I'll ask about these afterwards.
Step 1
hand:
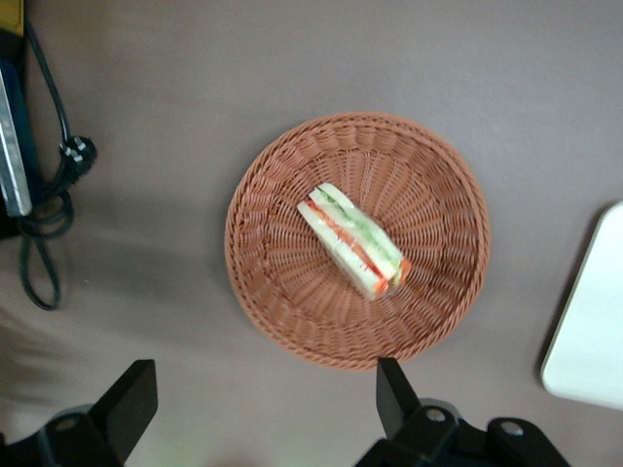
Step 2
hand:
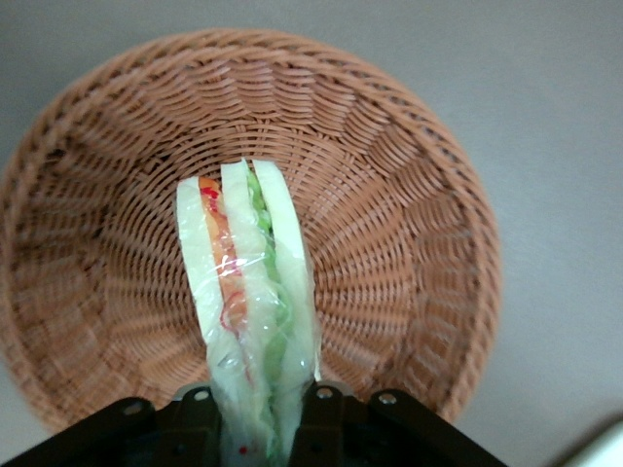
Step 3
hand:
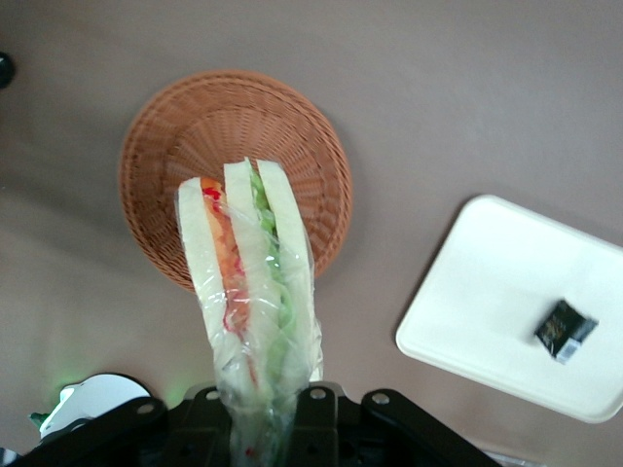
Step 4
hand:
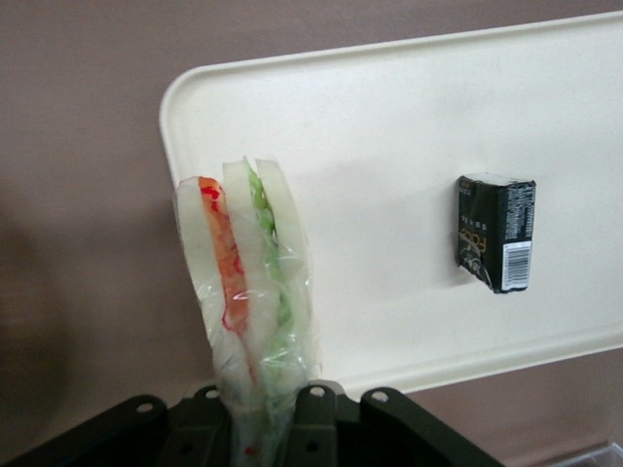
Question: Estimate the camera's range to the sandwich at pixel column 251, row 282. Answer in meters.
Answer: About 0.12 m.

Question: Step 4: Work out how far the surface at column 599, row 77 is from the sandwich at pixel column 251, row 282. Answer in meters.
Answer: About 0.31 m.

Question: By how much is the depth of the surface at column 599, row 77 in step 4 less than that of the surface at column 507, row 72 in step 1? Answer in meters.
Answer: 0.15 m.

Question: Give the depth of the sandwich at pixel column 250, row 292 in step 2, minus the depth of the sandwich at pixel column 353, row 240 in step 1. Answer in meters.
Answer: -0.25 m.

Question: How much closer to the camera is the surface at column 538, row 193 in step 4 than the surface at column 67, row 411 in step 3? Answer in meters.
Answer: 0.28 m.

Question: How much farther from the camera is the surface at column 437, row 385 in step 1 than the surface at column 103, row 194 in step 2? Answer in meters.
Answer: 0.28 m.

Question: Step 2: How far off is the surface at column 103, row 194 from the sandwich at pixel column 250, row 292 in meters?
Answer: About 0.16 m.

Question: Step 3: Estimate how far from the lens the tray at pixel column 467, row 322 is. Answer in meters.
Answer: About 0.56 m.

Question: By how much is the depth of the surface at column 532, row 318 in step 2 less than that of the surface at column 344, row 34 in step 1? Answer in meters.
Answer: 0.14 m.

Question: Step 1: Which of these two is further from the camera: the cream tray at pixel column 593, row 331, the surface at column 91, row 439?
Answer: The cream tray at pixel column 593, row 331.

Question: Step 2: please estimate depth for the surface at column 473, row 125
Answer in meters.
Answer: About 0.24 m.

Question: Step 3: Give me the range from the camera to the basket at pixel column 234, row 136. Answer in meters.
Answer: About 0.49 m.

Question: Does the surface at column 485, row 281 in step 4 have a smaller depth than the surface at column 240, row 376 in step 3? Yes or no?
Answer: No.

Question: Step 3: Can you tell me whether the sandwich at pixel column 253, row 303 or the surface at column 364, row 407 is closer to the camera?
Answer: The surface at column 364, row 407.

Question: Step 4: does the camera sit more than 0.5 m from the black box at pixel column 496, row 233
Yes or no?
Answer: No.

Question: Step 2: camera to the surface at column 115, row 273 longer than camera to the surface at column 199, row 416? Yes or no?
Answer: Yes.

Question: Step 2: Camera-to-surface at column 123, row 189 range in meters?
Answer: About 0.24 m.

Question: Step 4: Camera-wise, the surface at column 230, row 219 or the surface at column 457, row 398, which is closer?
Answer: The surface at column 230, row 219.

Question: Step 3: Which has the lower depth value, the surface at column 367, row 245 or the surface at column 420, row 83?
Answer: The surface at column 420, row 83.

